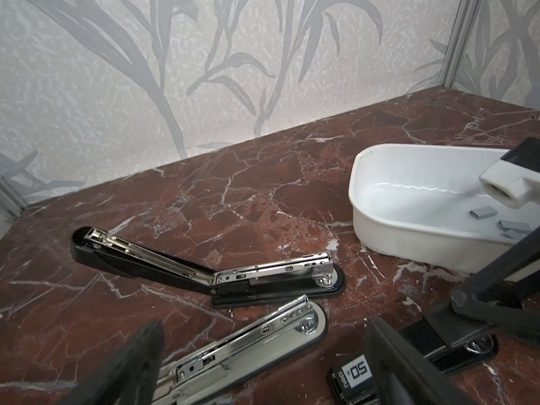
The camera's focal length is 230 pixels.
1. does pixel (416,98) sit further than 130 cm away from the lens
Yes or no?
no
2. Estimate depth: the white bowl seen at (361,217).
0.266 m
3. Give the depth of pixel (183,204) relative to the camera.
0.418 m
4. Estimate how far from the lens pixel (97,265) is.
0.214 m
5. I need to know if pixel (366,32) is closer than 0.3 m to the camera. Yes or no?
no
